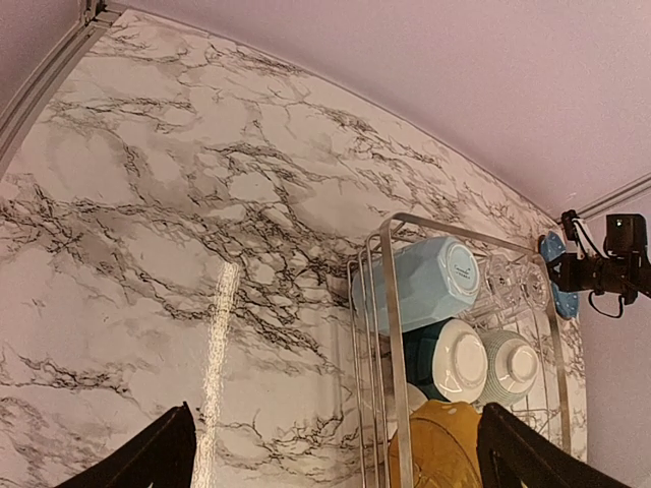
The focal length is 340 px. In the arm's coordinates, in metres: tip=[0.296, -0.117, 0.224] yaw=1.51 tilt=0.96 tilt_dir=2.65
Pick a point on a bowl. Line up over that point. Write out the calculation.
Bowl: pixel (446, 361)
Where the gripper would land: (208, 400)
Gap right in the image ≈ 0.204 m
Gap up in the image ≈ 0.035 m
Image right, in the arm's axes = (cos(yaw), sin(yaw)) = (cos(1.51), sin(1.51)) = (0.061, 0.998)
Image up, in the arm's axes = (-sin(yaw), cos(yaw)) = (-0.998, 0.061)
Move = gap right × image right + gap up × image up = 0.204 × (0.061, 0.998) + 0.035 × (-0.998, 0.061) = (-0.022, 0.206) m
Target = tip + move = (0.296, -0.117) + (-0.022, 0.206) = (0.274, 0.089) m
Distance to move = √((-0.022)² + 0.206²) = 0.207 m
Lined up before moving (within 0.02 m)? 0.207 ≥ 0.02, so no
